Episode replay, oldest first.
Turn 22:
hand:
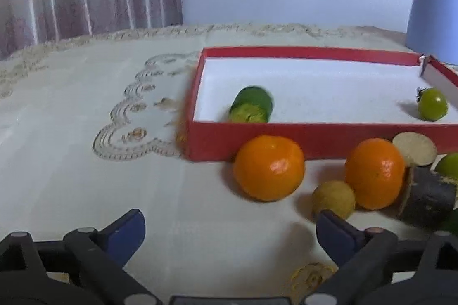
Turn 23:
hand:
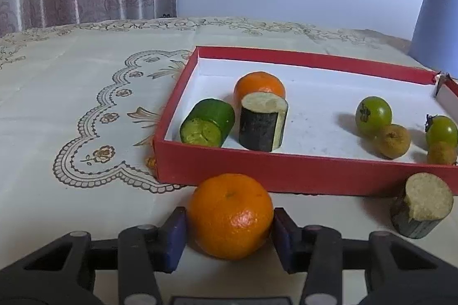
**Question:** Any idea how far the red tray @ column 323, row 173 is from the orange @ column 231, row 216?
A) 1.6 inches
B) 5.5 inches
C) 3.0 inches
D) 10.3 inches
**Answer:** C

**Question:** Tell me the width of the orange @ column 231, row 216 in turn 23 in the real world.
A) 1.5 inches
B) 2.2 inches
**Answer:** A

